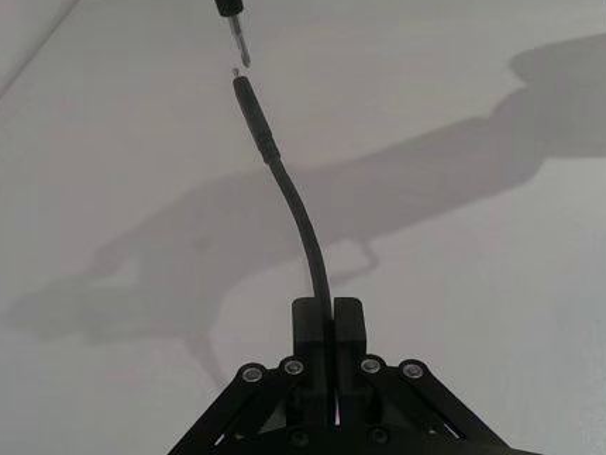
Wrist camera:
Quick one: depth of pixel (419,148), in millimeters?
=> About 360 mm.
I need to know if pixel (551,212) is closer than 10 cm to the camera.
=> No.
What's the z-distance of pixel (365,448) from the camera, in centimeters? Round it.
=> About 11 cm.
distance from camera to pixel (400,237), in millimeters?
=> About 313 mm.
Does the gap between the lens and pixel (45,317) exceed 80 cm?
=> No.
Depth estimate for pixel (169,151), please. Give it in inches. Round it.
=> About 17 in.
